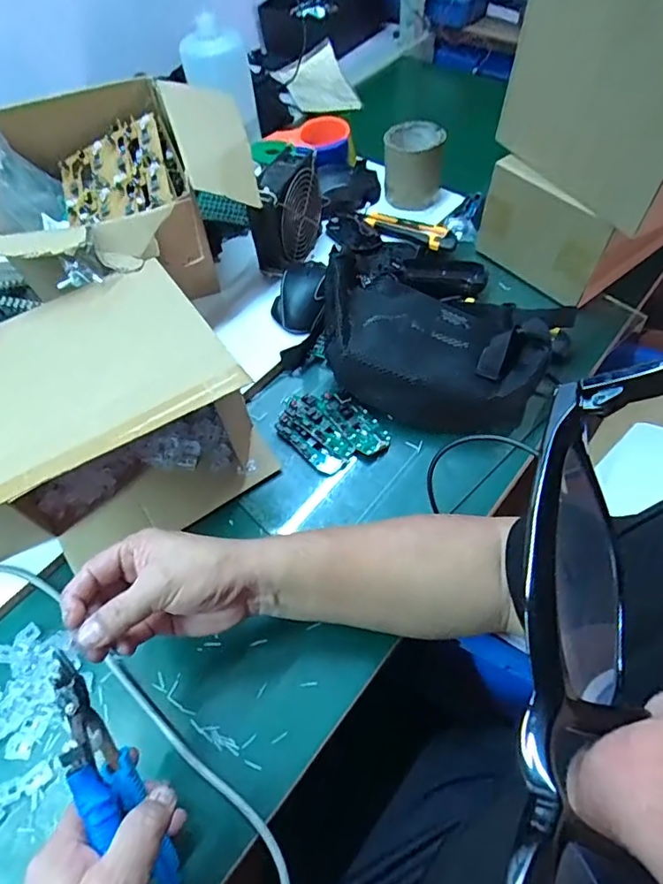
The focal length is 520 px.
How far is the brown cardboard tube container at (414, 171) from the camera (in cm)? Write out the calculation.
Endpoints: (416, 120), (416, 211)
Physical span ≈ 13.2 cm
Span in the image = 211 - 120 = 91 px
Distance from the camera = focal length · physical span / span in the image = 520 · 13.2 / 91 = 75.4 cm
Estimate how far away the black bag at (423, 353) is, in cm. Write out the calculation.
Endpoints: (324, 300), (544, 376)
Physical span ≈ 25.8 cm
Span in the image = √((544 - 324)² + (376 - 300)²) = 233 px
Distance from the camera = focal length · physical span / span in the image = 520 · 25.8 / 233 = 57.6 cm
